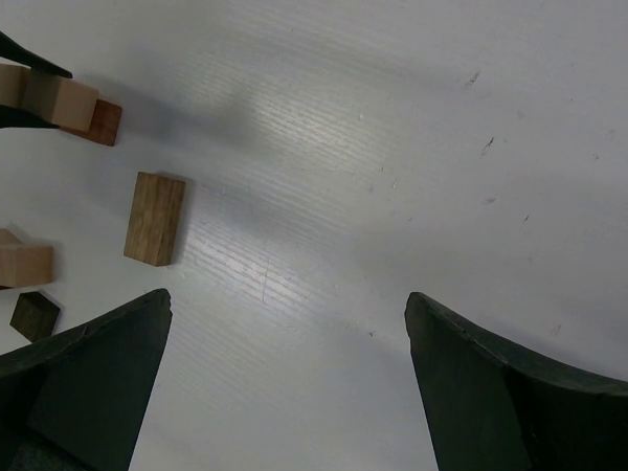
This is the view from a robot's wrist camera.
Measured horizontally, which side edge of the photo is a longer distance from the dark brown block seen at (36, 313): right or left? Answer: right
Suppose you trimmed away the right half of the picture. Would most of the dark brown block seen at (36, 313) remain? Answer: yes
In a top-bottom mirrored copy of this photo, which side shows the plain tan cube seen at (19, 266), right or left? Answer: left
If the image is read out row by row starting from the top, is the tan block seen at (7, 79) reached before the plain tan cube seen at (19, 266)? Answer: yes
